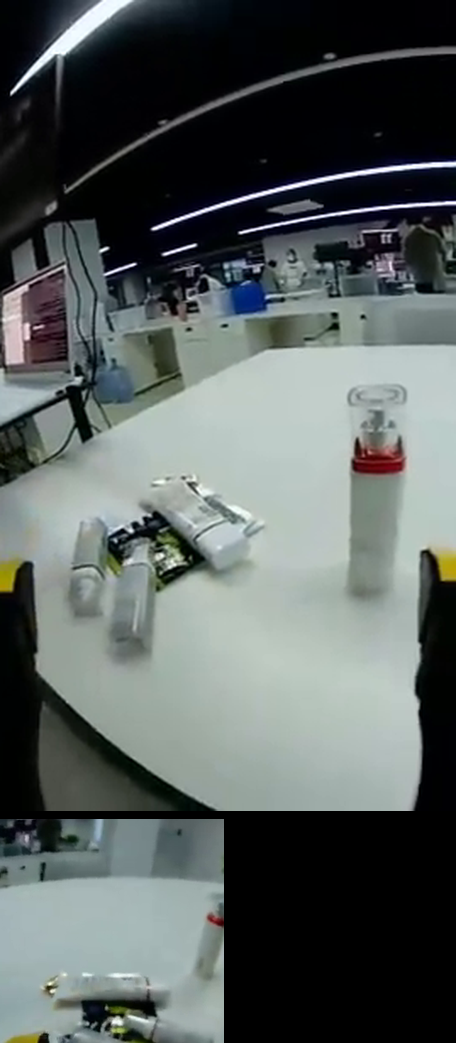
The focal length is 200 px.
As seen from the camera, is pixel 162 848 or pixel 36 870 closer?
pixel 36 870

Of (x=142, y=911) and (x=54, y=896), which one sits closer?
(x=142, y=911)

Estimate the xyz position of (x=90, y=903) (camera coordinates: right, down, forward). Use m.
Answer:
(-0.084, -0.106, 0.752)

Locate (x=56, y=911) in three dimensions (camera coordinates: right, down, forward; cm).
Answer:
(-19.2, -6.9, 66.5)

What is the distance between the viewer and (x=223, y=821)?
2.189m

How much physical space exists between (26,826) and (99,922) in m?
4.754

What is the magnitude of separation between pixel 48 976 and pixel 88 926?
0.757ft

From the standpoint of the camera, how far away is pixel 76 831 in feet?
16.937

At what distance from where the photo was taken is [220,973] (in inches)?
15.04

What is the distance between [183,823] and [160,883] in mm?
2464

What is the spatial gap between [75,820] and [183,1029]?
590.0 centimetres

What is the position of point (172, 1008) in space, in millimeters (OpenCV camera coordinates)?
(95, 127, 297)

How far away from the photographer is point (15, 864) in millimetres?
2020

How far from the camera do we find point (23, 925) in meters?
0.564

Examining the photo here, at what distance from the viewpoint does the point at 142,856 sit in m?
2.895

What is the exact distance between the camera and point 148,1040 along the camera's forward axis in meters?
0.240

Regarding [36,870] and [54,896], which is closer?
[54,896]

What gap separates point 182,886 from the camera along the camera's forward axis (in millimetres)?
1126

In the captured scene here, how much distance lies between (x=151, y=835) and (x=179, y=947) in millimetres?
2742

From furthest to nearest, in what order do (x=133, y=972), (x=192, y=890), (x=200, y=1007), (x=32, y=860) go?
(x=32, y=860) → (x=192, y=890) → (x=133, y=972) → (x=200, y=1007)

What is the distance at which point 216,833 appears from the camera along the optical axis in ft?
7.715

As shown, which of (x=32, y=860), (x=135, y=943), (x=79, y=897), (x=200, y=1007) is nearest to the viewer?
(x=200, y=1007)

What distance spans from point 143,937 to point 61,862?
96.3cm
